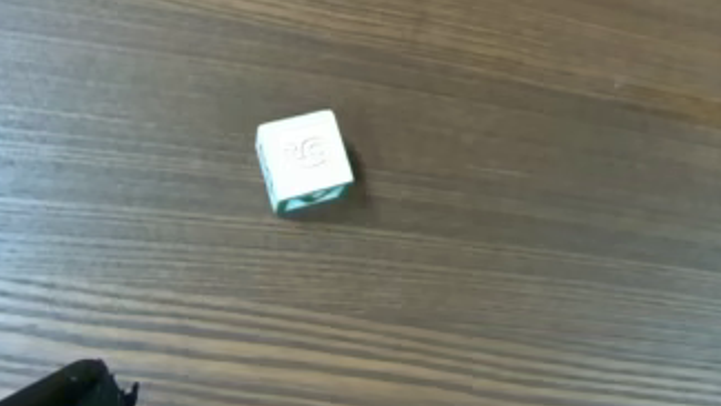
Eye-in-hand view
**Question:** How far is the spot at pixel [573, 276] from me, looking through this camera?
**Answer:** 32.0 centimeters

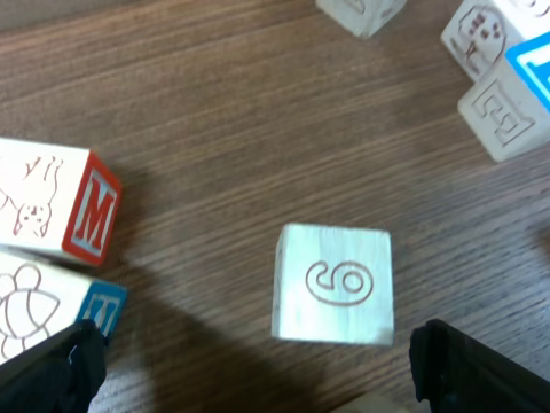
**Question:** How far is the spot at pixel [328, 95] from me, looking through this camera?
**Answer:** 15.9 centimeters

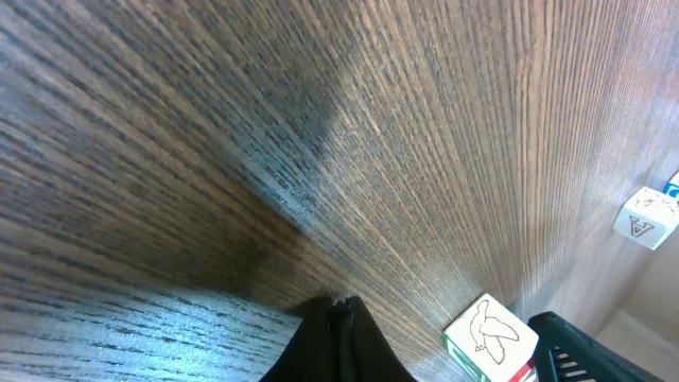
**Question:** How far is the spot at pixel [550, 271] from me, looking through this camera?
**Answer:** 23.3 centimeters

